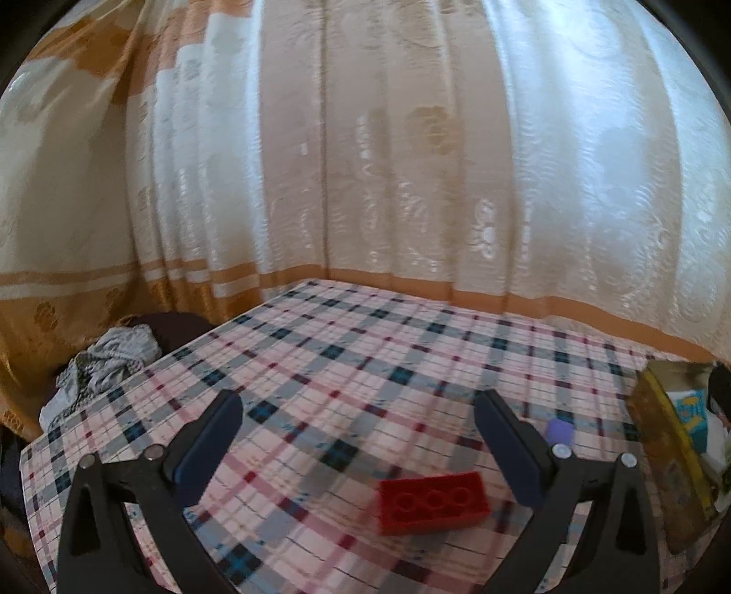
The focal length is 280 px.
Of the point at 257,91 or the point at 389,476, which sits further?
the point at 257,91

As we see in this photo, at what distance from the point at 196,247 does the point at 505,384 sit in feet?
2.494

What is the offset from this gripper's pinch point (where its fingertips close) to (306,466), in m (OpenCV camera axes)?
(-0.036, 0.074, 0.044)

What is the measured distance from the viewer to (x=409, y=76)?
277mm

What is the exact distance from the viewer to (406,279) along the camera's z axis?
43.5cm

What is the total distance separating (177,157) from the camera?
1.799ft

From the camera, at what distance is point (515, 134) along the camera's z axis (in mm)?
246

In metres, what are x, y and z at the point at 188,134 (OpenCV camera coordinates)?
(-0.419, -0.444, 0.496)

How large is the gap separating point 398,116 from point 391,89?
44 millimetres

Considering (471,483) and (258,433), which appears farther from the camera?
(258,433)

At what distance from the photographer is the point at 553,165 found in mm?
245

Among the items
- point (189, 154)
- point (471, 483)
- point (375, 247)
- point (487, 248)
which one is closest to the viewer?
point (471, 483)

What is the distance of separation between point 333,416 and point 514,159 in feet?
1.137

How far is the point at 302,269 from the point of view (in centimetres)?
52.6

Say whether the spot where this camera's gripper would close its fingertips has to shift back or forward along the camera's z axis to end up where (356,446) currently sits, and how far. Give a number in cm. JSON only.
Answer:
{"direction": "forward", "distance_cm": 6.1}

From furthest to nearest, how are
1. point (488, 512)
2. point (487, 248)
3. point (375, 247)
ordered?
point (375, 247) > point (487, 248) > point (488, 512)

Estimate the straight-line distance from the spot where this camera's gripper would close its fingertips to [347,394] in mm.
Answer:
121

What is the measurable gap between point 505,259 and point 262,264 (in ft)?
1.421

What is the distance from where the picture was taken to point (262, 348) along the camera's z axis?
31.5 cm

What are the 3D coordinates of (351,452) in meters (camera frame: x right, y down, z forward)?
(-0.004, 0.102, 0.186)

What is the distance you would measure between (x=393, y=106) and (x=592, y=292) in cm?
38.8

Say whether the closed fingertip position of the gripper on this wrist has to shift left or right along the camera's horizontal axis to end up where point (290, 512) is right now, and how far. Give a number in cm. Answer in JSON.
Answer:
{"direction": "left", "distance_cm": 4.2}

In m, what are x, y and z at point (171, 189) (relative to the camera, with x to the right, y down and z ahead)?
(-0.539, -0.359, 0.622)

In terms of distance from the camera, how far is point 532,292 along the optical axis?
33.3 cm

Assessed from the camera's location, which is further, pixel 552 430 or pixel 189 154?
pixel 189 154

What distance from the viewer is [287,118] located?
1.236 feet

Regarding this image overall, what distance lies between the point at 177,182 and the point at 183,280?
304mm
